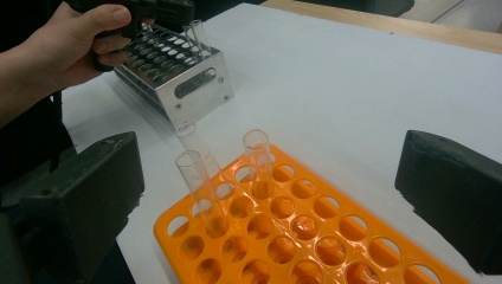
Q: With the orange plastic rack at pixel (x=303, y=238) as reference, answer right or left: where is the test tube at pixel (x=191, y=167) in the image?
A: Left.
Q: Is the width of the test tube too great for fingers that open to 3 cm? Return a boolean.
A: False
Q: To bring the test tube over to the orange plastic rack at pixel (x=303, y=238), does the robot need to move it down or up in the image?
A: Down.
